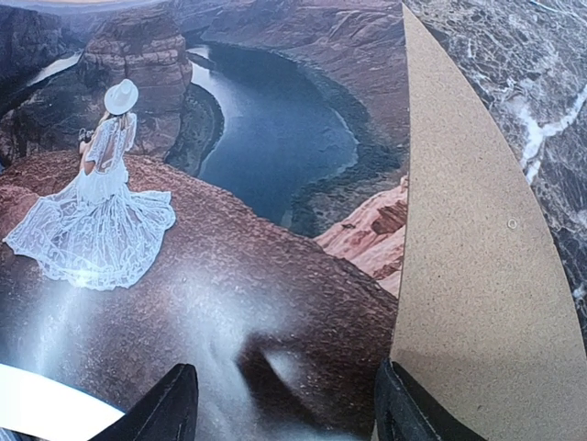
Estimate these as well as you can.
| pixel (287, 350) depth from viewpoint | 11 cm |
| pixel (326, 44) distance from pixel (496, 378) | 15 cm |
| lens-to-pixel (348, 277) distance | 10 cm |
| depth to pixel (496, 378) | 8 cm |
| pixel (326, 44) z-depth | 12 cm |
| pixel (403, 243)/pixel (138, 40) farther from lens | Pixel (138, 40) |
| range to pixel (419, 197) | 10 cm |
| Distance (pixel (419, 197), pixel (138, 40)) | 18 cm |
